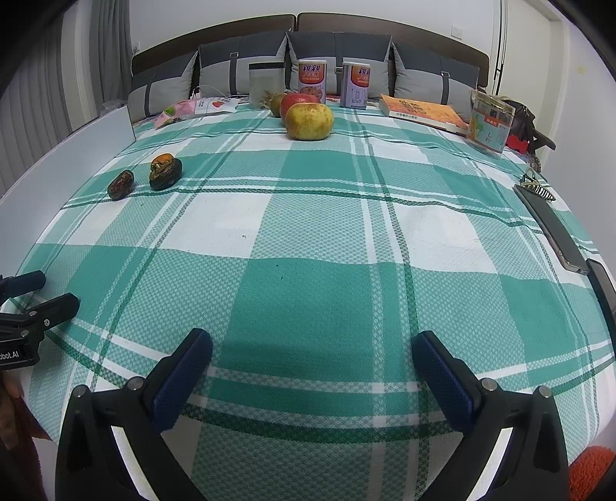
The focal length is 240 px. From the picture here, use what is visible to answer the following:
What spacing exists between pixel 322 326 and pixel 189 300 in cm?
7.6

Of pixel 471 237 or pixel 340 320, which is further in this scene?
pixel 471 237

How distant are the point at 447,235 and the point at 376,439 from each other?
0.497ft

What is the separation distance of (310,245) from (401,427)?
117mm

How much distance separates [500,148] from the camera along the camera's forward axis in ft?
1.043

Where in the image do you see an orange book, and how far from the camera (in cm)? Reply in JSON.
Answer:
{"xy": [422, 113], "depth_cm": 41.3}

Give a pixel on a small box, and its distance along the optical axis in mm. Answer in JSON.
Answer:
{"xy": [489, 125], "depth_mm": 296}

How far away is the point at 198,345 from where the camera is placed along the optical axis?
0.296 feet

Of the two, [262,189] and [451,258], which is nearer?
[451,258]

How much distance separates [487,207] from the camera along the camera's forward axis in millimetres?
196

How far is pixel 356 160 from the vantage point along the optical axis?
243 millimetres

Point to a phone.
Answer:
(551, 227)

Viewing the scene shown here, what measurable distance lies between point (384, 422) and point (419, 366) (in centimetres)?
3.0

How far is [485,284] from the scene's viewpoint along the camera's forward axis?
0.431 feet

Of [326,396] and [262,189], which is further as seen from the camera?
[262,189]

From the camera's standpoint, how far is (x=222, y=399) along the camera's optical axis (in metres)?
0.088

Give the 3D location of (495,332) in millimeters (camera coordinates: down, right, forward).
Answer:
(41, 111, 108)

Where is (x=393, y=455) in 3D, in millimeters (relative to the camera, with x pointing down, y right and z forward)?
(79, 34, 71)

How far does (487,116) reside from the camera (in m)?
0.289

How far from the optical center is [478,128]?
32.2 centimetres
